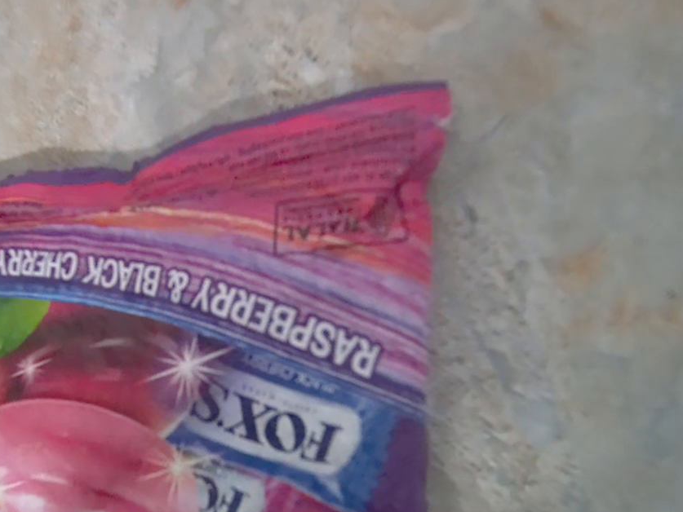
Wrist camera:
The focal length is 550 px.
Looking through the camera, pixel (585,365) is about 3.9 in away.
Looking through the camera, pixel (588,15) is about 3.8 in away.
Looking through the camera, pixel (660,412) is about 3.8 in away.
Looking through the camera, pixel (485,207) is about 4.0 in away.
